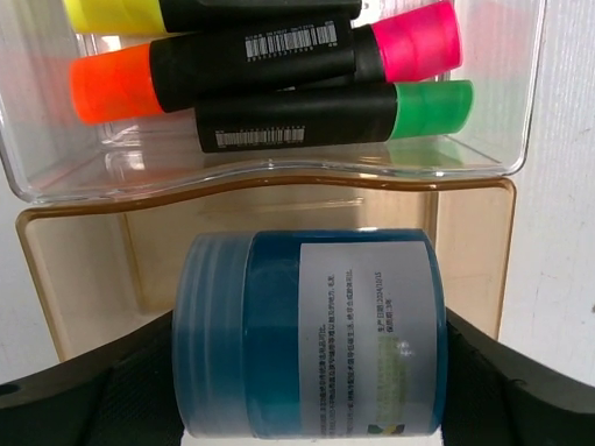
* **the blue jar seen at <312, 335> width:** 6.6 centimetres.
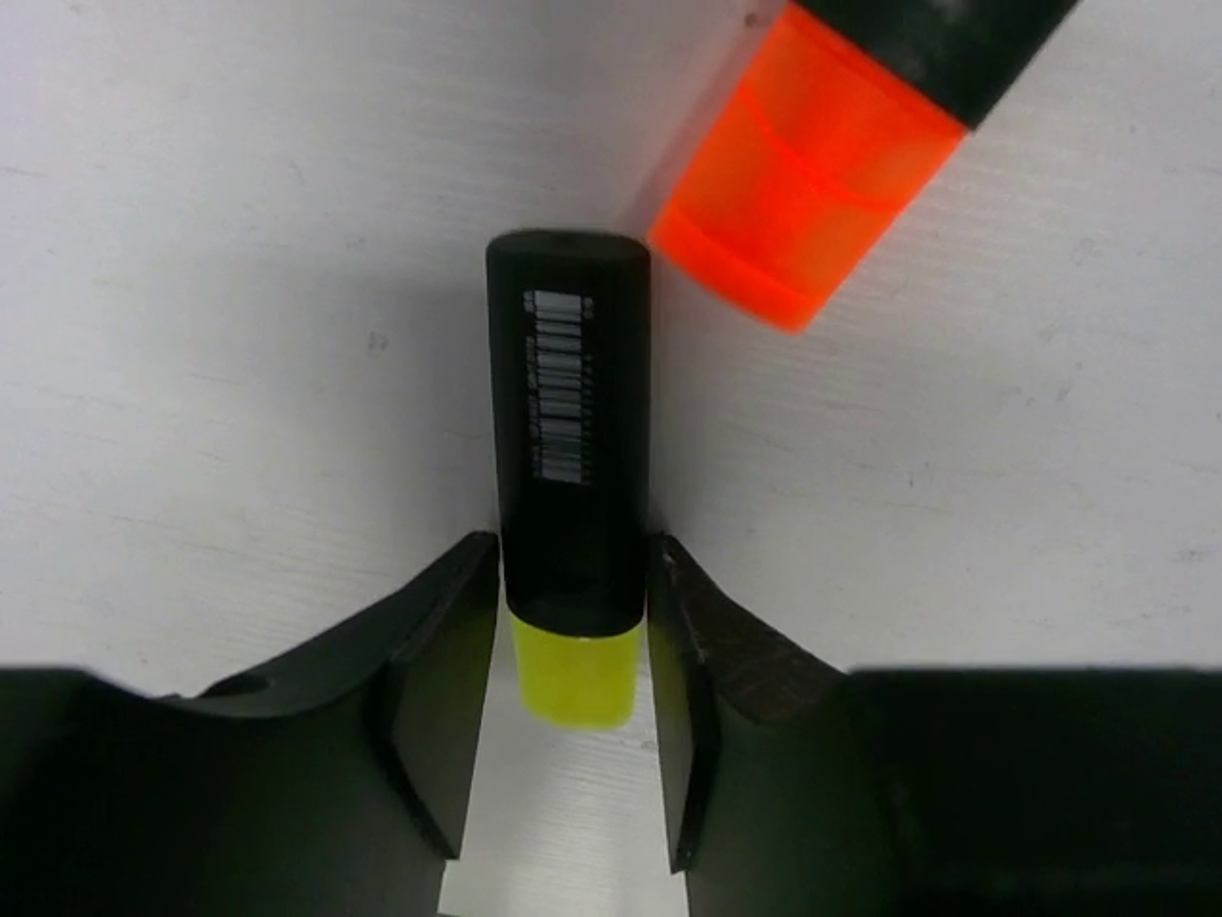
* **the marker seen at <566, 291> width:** 2.5 centimetres.
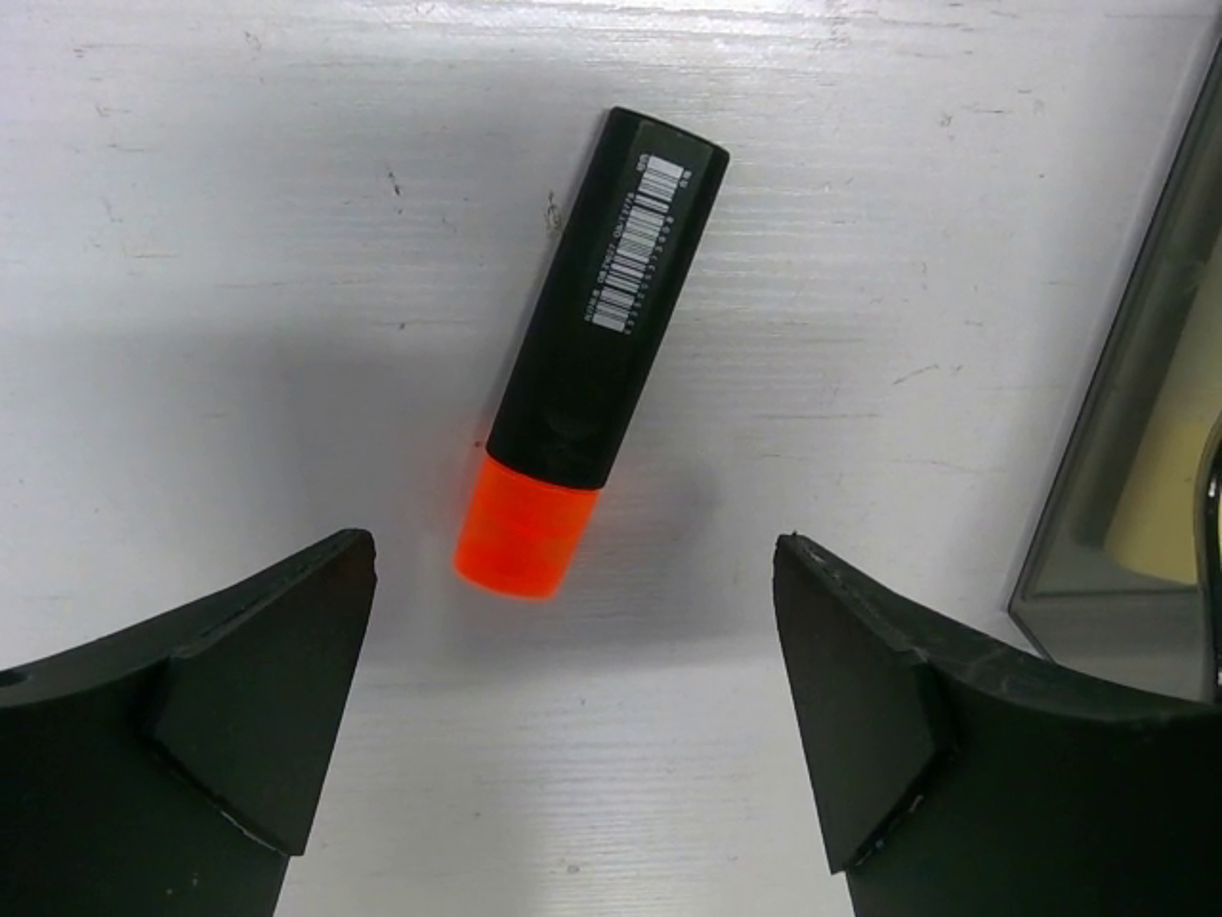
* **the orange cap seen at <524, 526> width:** 2.5 centimetres.
